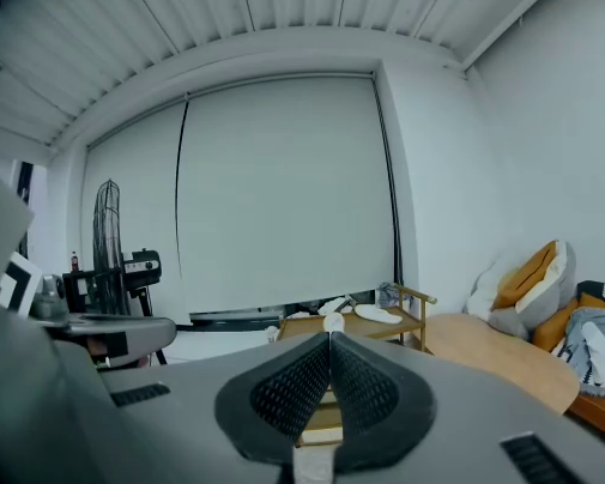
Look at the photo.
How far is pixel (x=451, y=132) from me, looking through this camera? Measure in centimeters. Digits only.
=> 104.4
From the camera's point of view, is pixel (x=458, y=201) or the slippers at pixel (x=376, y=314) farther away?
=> pixel (x=458, y=201)
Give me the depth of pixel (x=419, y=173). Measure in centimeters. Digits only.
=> 105.5
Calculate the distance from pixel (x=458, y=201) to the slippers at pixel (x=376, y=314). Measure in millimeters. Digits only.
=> 1065
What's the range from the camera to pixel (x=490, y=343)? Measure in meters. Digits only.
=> 0.564
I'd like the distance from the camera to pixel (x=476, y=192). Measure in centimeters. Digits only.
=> 103.4
